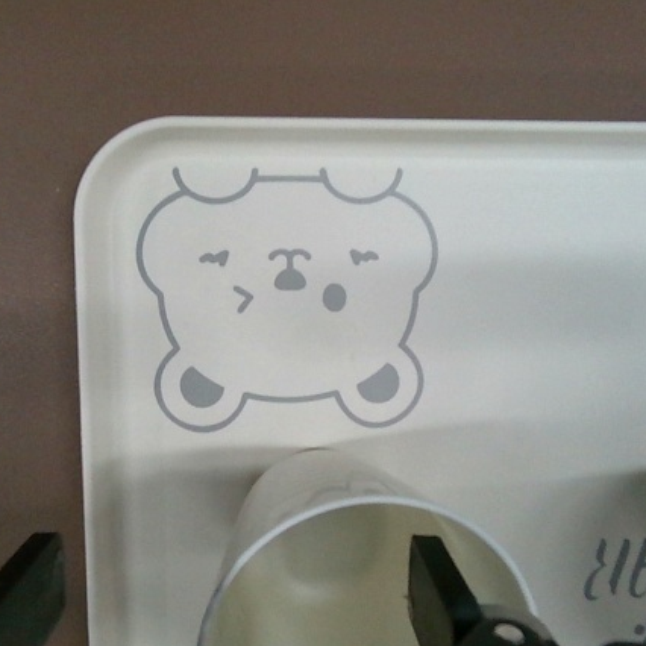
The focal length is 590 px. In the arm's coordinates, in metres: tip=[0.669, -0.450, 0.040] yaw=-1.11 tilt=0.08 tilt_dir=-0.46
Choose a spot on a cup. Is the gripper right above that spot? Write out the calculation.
Cup: at (307, 617)
Spot straight below the gripper: (236, 516)
Error right in the picture ≈ 0.023 m
Error up in the picture ≈ -0.034 m
Picture right, in the arm's axes = (cos(yaw), sin(yaw)) = (cos(-1.11), sin(-1.11)) = (0.445, -0.896)
Picture up, in the arm's axes = (-sin(yaw), cos(yaw)) = (0.896, 0.445)
Move = error right * picture right + error up * picture up = 0.023 * (0.445, -0.896) + (-0.034) * (0.896, 0.445) = (-0.020, -0.036) m
New position = tip + move = (0.669, -0.450) + (-0.020, -0.036) = (0.649, -0.486) m
Length of the move = sqrt((-0.020)^2 + (-0.036)^2) = 0.041 m
Lined up (within 0.02 m)? 0.041 >= 0.02, so no
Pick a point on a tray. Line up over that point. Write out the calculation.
Tray: at (502, 311)
Spot straight below the gripper: (236, 516)
Error right in the picture ≈ 0.096 m
Error up in the picture ≈ 0.070 m
Picture right, in the arm's axes = (cos(yaw), sin(yaw)) = (cos(-1.11), sin(-1.11)) = (0.445, -0.896)
Picture up, in the arm's axes = (-sin(yaw), cos(yaw)) = (0.896, 0.445)
Move = error right * picture right + error up * picture up = 0.096 * (0.445, -0.896) + 0.070 * (0.896, 0.445) = (0.105, -0.055) m
New position = tip + move = (0.669, -0.450) + (0.105, -0.055) = (0.774, -0.505) m
Length of the move = sqrt(0.105^2 + (-0.055)^2) = 0.119 m
Already lined up (within 0.02 m)? 0.119 >= 0.02, so no
